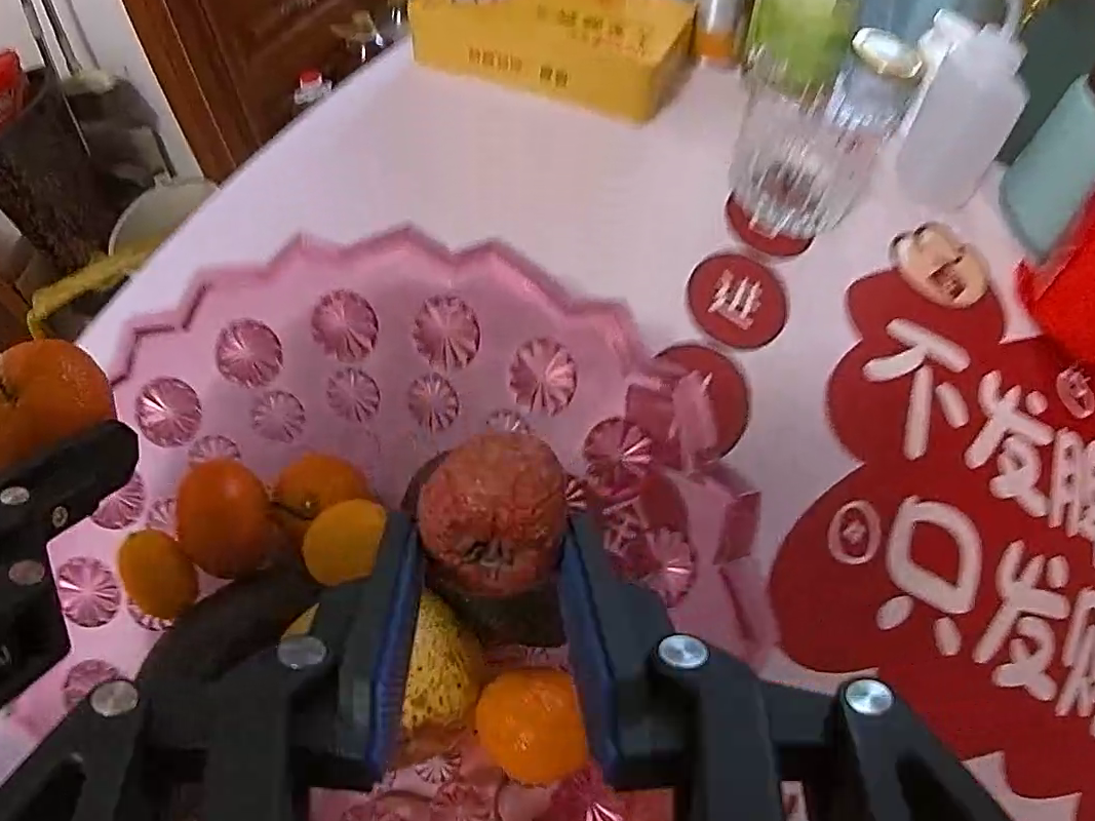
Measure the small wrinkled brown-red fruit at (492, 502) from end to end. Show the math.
Actual span ≈ 3.0 cm
Edges: (492, 433), (492, 595)
Span in pixels = 595 - 433 = 162 px
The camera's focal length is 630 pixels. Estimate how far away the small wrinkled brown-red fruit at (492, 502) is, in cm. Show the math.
Distance from the camera = focal length · actual span / span in pixels = 630 · 3.0 / 162 = 11.7 cm
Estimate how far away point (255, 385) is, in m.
0.253
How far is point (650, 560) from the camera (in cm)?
20.4
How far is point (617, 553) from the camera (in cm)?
21.4
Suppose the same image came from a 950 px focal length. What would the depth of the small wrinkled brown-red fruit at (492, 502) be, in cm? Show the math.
Distance from the camera = focal length · actual span / span in pixels = 950 · 3.0 / 162 = 17.6 cm
